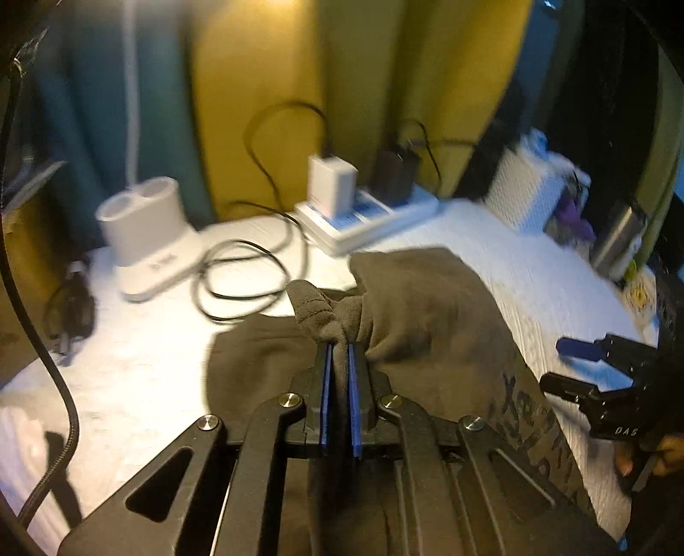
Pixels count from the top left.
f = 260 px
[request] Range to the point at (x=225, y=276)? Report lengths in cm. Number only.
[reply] 23.2
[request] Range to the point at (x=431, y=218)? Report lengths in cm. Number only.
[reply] 34.7
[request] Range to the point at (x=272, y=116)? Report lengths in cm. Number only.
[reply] 20.6
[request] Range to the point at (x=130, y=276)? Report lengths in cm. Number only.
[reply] 19.9
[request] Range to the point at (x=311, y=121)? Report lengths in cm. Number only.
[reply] 21.7
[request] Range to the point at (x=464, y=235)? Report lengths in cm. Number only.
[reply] 32.9
